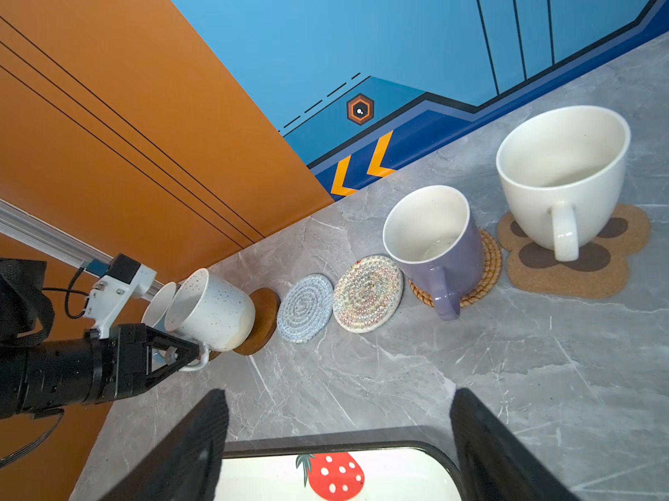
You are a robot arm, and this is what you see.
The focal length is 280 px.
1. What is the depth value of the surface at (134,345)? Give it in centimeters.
29.2 centimeters.
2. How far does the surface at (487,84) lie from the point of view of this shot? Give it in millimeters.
404 millimeters.
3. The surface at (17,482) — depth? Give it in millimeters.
524 millimeters.
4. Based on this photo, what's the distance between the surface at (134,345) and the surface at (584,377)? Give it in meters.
0.404 meters.
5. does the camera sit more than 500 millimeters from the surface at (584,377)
No.
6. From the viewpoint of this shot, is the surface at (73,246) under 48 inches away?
Yes.
